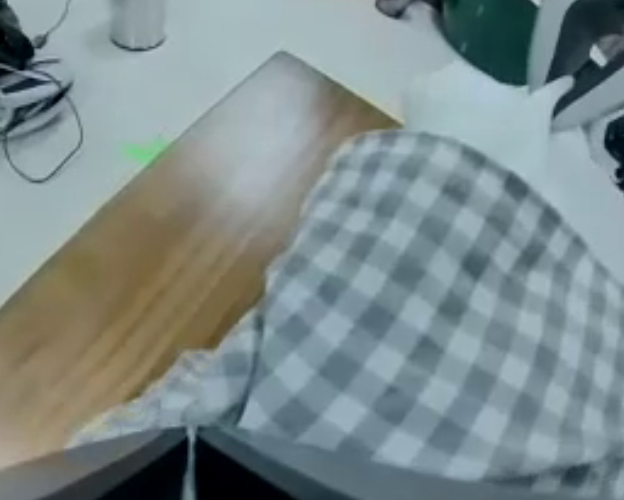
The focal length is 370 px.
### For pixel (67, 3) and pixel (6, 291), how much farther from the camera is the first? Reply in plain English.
It's 0.52 m farther away.

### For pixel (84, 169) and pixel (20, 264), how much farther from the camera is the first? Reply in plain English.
It's 0.20 m farther away.

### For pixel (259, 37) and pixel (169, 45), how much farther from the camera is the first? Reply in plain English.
It's 0.22 m farther away.

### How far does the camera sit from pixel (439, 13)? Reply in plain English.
I'd estimate 2.50 m.

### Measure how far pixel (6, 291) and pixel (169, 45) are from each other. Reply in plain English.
Estimated: 1.22 m.

